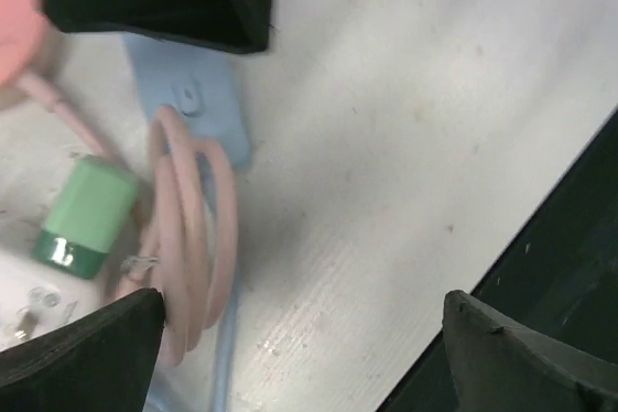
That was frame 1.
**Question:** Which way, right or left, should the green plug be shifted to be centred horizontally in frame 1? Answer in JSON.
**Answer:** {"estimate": "right"}

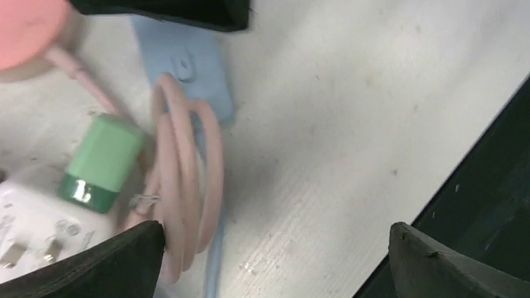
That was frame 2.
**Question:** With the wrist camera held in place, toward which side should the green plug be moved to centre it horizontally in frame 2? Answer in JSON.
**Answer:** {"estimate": "right"}

